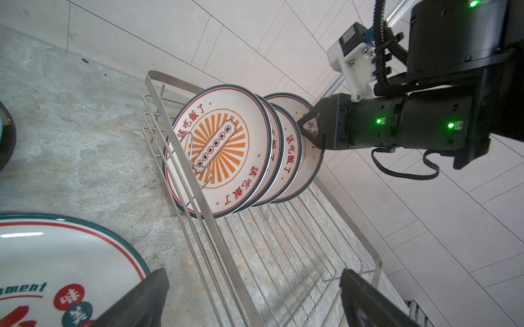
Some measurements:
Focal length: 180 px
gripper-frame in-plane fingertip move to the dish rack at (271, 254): 1.5 in to the right, then 7.4 in down
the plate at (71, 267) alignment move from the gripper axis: 6.2 in to the left, then 2.1 in down
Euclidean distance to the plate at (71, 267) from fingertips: 6.9 in
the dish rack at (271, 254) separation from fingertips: 10.3 in
